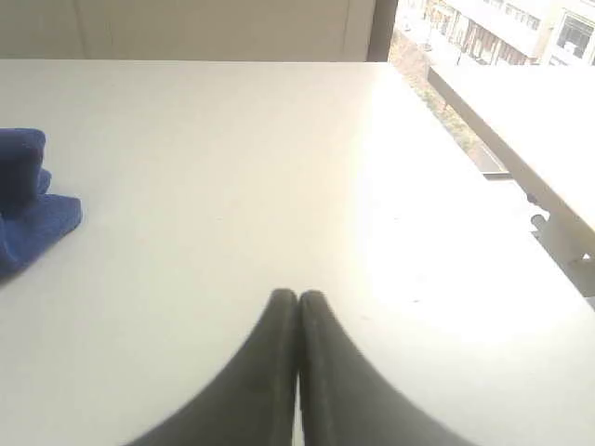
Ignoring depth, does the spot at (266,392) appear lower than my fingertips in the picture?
yes

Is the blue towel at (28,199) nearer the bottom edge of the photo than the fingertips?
no

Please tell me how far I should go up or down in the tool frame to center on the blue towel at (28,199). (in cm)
4.5 down

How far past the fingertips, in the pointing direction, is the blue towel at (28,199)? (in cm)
22.4

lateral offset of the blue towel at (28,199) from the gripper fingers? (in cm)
19.6 to the left

